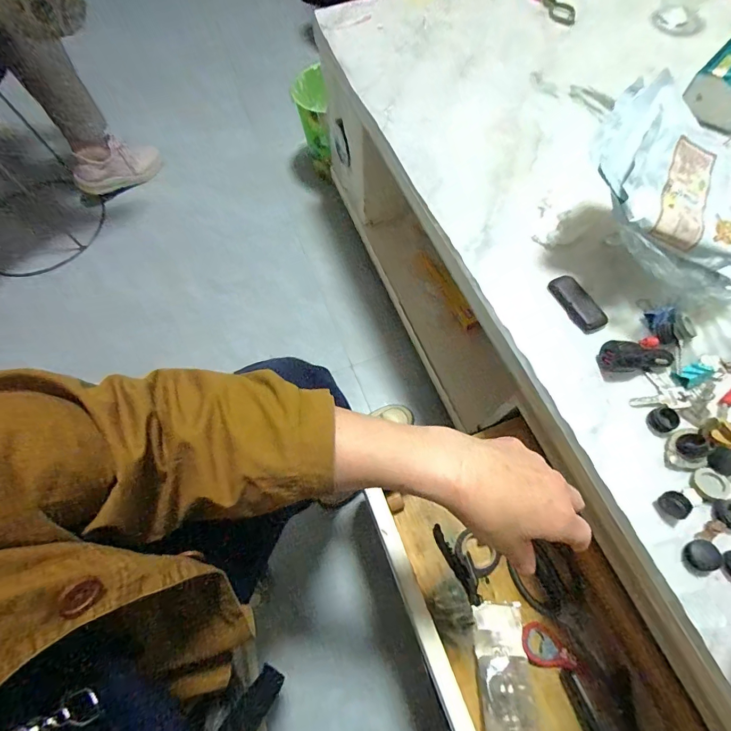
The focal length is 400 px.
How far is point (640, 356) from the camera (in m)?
0.40
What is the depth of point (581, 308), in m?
0.45
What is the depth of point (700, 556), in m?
0.34
